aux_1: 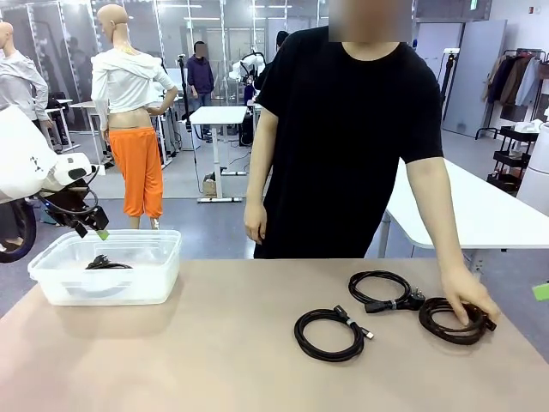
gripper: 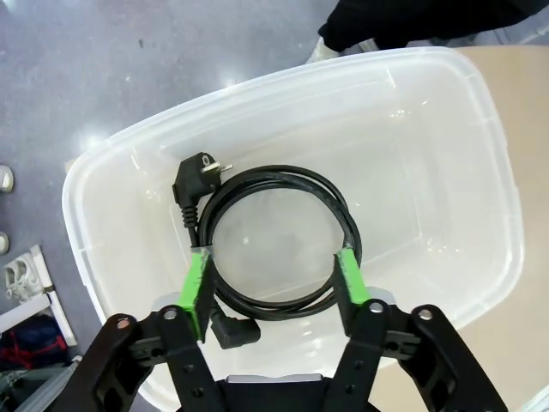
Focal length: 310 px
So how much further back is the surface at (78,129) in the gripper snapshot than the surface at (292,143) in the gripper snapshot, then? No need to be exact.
approximately 86 cm
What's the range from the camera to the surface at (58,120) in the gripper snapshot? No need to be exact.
approximately 114 cm
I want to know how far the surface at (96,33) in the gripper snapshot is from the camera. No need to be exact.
approximately 112 cm
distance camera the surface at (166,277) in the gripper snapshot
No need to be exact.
approximately 29 cm
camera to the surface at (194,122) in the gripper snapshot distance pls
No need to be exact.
approximately 20 cm
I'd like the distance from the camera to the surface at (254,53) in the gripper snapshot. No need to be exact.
approximately 115 cm
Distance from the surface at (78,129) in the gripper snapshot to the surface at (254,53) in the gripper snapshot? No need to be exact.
approximately 83 cm
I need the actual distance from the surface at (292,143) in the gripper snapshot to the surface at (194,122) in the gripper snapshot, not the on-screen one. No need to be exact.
approximately 11 cm
